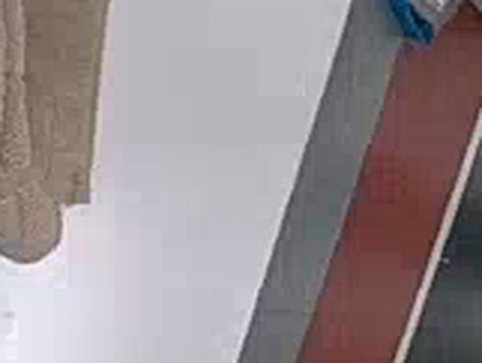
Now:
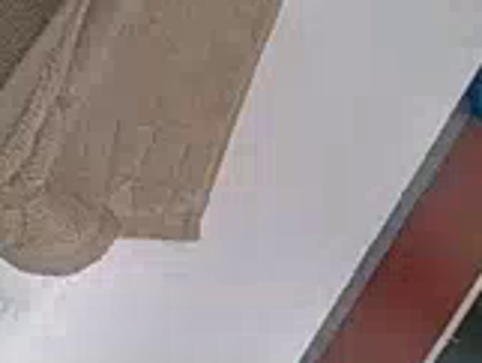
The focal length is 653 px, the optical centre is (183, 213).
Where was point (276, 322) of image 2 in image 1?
[221, 269]
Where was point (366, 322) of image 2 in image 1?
[353, 263]
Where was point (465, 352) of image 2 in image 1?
[457, 267]
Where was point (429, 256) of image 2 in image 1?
[399, 185]
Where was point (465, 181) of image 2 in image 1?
[416, 104]
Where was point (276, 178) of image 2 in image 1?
[178, 127]
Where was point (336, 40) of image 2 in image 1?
out of view
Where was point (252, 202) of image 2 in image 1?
[160, 156]
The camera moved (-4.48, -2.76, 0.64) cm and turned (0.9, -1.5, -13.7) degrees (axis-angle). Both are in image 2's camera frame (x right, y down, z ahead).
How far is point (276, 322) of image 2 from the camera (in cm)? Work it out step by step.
In image 1: (221, 269)
Lens distortion: small
Without the rotation = (221, 269) rotated by (-0.9, 1.5, 13.7) degrees = (222, 289)
Parallax in x = 222 − 276 = -54 px
Pixels from centre = 222 − 183 = 39 px
Depth = (focal length × move right − pixels from centre × move ahead) ÷ parallax = (653 × (-4.48) − 39 × 0.64) ÷ (-54) = (-2925.44 − 24.96) ÷ (-54) = -2950.4 ÷ (-54) = 54.6 cm
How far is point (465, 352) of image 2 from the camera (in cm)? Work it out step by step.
In image 1: (457, 267)
Lens distortion: small
Without the rotation = (457, 267) rotated by (-0.9, 1.5, 13.7) degrees = (456, 344)
Parallax in x = 456 − 465 = -9 px, too small to triangulate
Depth ≈ 315.2 cm
